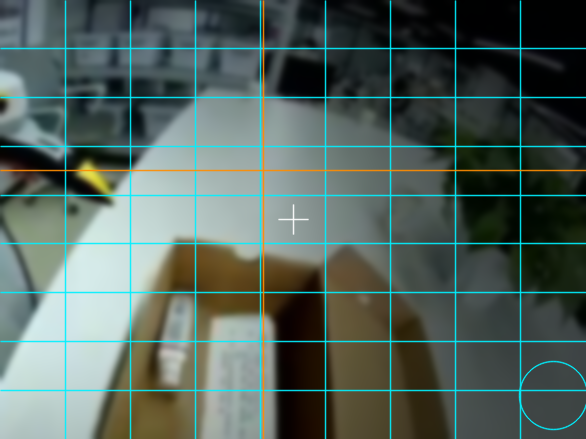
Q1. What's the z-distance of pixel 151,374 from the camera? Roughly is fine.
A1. The camera is 0.28 m from pixel 151,374.

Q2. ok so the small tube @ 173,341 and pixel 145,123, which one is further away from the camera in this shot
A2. Pixel 145,123 lies farther out.

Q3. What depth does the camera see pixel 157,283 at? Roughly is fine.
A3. 0.28 m from the camera.

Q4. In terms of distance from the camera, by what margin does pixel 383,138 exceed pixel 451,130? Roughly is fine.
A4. It's 0.91 m farther away.

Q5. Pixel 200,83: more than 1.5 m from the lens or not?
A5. Yes

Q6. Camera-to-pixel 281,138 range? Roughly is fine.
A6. It's 1.01 m away.

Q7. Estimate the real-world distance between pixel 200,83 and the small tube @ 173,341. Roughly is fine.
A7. ~2.06 m

